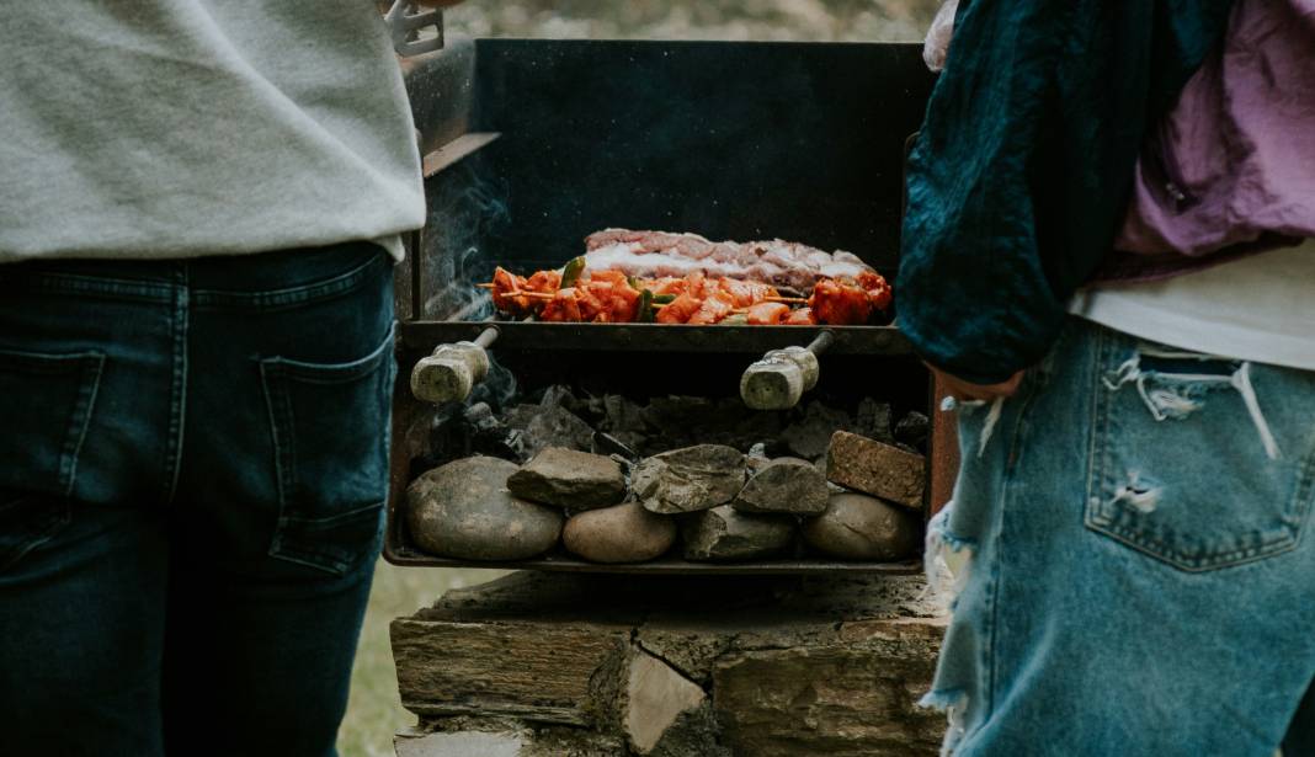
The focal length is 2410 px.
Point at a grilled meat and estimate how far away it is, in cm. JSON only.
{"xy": [717, 257], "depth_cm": 251.1}
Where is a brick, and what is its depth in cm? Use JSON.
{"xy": [877, 469], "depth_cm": 231.9}
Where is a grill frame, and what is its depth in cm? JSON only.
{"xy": [554, 115], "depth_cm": 269.0}
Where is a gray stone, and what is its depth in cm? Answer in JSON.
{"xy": [478, 515], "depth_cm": 230.4}
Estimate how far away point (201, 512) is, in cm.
156.5
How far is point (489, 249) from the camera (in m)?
2.67
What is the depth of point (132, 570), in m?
1.55
